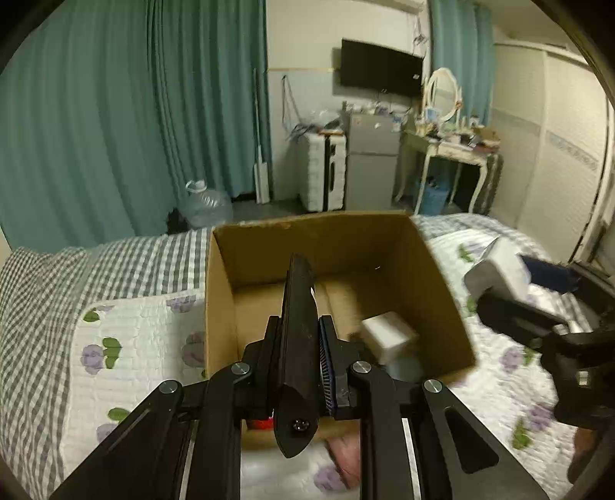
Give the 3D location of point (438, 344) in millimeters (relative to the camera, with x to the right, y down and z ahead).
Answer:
(147, 85, 207)

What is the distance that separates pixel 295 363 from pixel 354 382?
0.022 meters

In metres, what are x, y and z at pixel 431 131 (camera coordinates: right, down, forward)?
(1.037, -1.026, 1.424)

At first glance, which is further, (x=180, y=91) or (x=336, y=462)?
(x=180, y=91)

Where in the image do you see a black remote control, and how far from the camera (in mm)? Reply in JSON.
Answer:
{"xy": [296, 334], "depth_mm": 90}

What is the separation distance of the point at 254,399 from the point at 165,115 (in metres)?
2.130

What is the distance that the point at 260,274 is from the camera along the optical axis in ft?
0.920

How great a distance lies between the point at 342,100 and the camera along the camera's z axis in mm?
1543

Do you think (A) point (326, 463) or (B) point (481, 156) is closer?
(A) point (326, 463)

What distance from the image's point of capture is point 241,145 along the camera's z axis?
1.782 meters

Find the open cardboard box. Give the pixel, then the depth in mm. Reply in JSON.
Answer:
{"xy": [441, 292], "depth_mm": 203}

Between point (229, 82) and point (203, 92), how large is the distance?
227mm

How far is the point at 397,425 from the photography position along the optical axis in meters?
0.050

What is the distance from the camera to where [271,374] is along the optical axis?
0.077 metres

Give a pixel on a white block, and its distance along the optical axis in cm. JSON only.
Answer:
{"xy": [388, 334], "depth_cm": 23.2}

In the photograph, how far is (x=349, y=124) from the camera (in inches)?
53.48

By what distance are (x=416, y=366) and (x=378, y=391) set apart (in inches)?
8.27

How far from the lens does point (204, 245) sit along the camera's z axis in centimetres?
37.0

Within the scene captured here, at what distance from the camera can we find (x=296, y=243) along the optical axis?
0.830ft

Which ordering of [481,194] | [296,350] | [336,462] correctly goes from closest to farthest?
1. [296,350]
2. [336,462]
3. [481,194]
